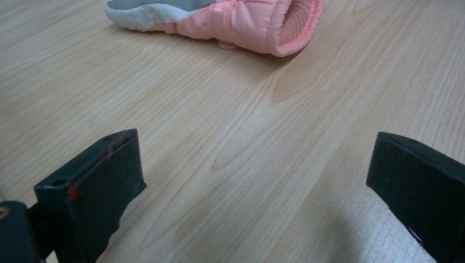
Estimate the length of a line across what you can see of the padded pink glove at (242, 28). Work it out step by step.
Actual size ~ 16.7 cm
Edge pixels: (129, 28), (314, 28)
Size in the image = 314 - 129 = 185 px
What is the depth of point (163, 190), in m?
0.124
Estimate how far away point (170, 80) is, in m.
0.179
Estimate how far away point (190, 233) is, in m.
0.110
